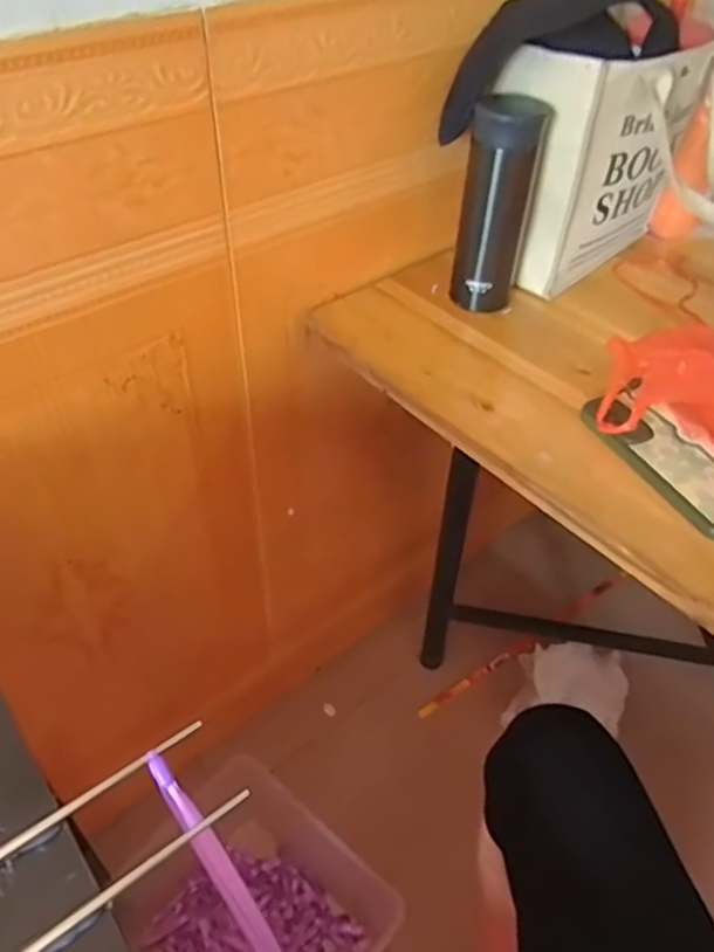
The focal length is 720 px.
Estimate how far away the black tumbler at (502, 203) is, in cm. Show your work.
Edge pixels: (517, 94), (467, 310)
Actual span ≈ 21.5 cm
Span in pixels = √((517 - 467)² + (310 - 94)²) = 222 px
Depth = focal length · actual span / span in pixels = 720 · 21.5 / 222 = 69.7 cm
